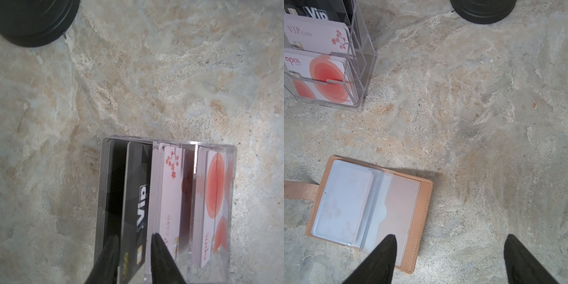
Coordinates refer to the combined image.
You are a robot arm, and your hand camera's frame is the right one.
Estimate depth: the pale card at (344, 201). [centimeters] It's 24 centimeters away.
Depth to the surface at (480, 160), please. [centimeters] Close to 22 centimeters.
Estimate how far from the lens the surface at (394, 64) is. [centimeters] Looks like 28 centimeters.
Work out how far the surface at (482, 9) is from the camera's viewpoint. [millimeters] Somewhere near 264 millimeters.
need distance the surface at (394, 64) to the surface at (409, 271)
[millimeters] My estimate is 285 millimeters.
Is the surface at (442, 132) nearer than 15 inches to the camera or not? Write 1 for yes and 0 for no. 1
